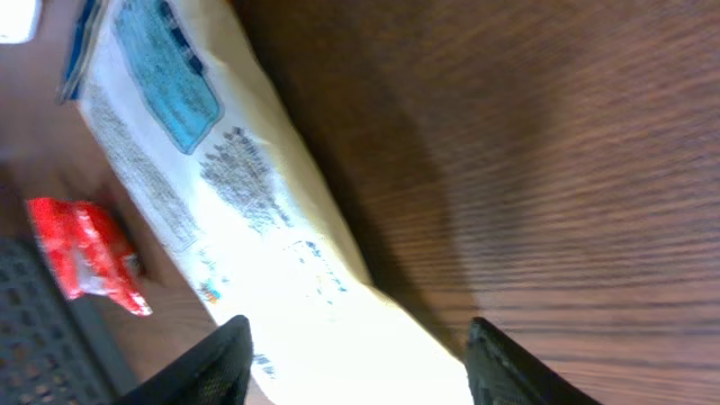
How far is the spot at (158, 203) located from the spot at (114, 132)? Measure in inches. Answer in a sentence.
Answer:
Measured in 3D, the distance from the spot at (158, 203) to the spot at (114, 132) is 1.6in.
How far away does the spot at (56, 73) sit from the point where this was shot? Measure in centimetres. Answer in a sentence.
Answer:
Relative to the camera, the spot at (56, 73) sits at a depth of 32.9cm.
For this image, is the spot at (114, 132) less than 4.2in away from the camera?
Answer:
No.
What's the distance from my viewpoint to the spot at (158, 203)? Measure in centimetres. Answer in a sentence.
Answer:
Looking through the camera, the spot at (158, 203) is about 18.0cm away.
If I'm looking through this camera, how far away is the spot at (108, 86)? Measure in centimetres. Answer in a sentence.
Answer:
The spot at (108, 86) lies at roughly 16.2cm from the camera.
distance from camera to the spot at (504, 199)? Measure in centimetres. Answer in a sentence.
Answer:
The z-distance from the camera to the spot at (504, 199) is 11.2cm.
